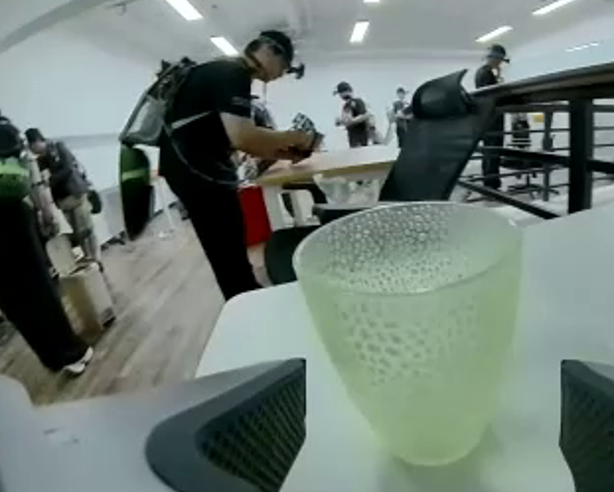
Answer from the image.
how much behind the spot at pixel (603, 236) is the spot at pixel (346, 180)
Measure in millimeters.
Answer: I'd say 1029 mm.
How far into the scene is the spot at pixel (322, 208), counting from the camera? Measure in millimeters.
Answer: Looks like 687 mm.
The spot at pixel (176, 107) to the spot at pixel (322, 208), how far? Measure in millimeters.
Answer: Around 887 mm.
Tell which is farther away: the spot at pixel (176, 107) or the spot at pixel (585, 200).
Answer: The spot at pixel (176, 107) is more distant.
For the log: distance between the spot at pixel (585, 200) and the spot at pixel (583, 115)? Measure in millimeters.
Answer: I get 224 mm.
